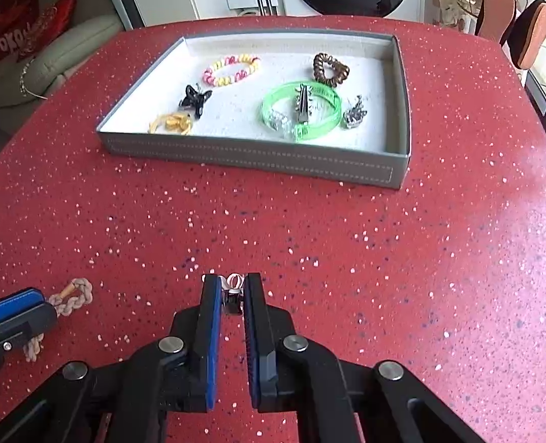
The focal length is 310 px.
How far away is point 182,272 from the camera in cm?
21.5

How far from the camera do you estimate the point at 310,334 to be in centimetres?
18.1

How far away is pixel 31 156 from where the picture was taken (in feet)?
1.116

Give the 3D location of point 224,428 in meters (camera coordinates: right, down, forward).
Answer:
(-0.024, 0.123, 0.154)

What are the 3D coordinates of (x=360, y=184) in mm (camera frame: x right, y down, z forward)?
(69, -28, 237)

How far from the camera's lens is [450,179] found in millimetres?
228

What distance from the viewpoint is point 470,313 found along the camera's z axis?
6.70 inches

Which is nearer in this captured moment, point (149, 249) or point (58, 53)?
point (149, 249)

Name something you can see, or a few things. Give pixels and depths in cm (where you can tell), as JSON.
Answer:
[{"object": "brown coil tie", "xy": [329, 68]}, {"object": "pink-yellow bead bracelet", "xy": [232, 68]}, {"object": "grey tray", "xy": [252, 159], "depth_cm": 24.6}, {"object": "green band", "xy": [300, 108]}, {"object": "black clip", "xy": [195, 97], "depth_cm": 29.9}]

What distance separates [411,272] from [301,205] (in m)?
0.094

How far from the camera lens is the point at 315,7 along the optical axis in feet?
3.529

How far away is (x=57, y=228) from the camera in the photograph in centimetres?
25.5

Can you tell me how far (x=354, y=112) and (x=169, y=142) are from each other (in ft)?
0.551

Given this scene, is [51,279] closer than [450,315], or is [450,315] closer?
[450,315]

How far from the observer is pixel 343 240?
214mm

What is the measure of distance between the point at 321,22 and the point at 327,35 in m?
0.123

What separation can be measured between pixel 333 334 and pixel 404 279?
0.059 meters

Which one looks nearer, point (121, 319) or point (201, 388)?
point (201, 388)
